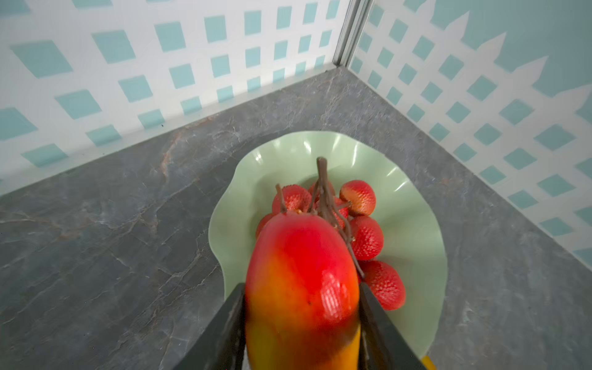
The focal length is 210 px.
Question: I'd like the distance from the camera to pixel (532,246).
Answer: Approx. 31.3 cm

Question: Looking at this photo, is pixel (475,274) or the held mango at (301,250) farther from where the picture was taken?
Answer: Pixel (475,274)

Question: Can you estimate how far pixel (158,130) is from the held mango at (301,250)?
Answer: Approx. 33.0 cm

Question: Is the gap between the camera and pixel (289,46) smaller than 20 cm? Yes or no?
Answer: No

